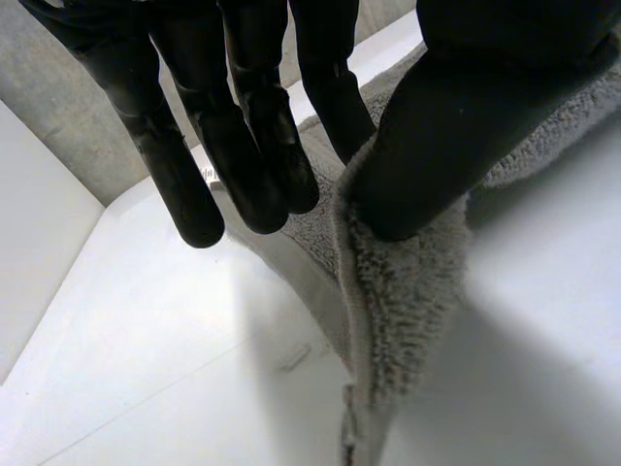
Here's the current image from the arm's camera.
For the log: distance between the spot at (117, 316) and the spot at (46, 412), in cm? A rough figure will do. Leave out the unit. 8
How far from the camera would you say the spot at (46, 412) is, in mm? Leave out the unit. 245
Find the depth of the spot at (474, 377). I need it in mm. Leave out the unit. 130
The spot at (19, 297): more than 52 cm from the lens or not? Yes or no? no
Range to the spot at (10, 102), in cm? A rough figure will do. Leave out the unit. 58
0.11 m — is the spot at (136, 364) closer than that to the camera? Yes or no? no
